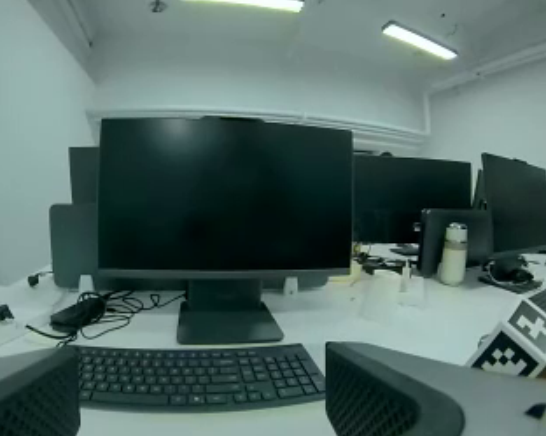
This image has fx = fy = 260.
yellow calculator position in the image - yellow calculator not visible
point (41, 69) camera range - 1474 millimetres
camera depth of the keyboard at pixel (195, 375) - 346 millimetres
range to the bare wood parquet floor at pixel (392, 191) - not in the image
